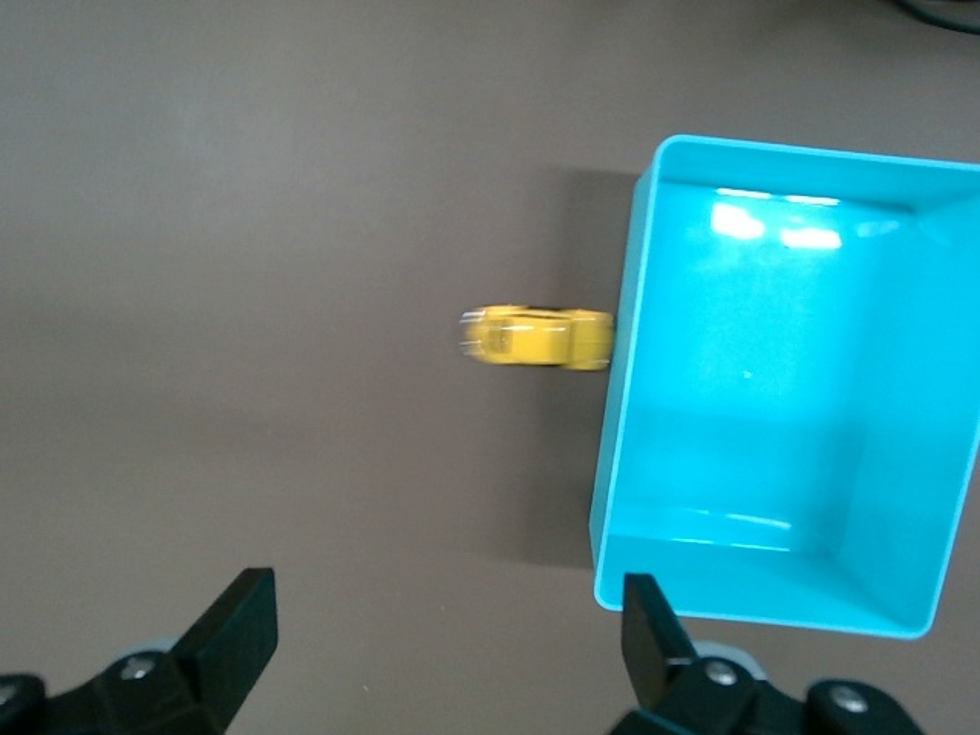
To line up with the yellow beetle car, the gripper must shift right.
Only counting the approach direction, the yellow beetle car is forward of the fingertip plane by 0.297 m.
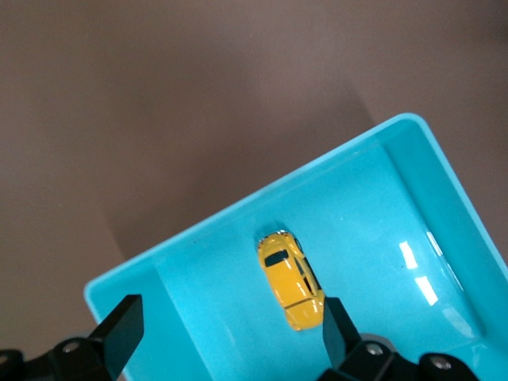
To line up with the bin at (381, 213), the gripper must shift right.
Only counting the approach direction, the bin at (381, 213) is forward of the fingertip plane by 0.150 m.
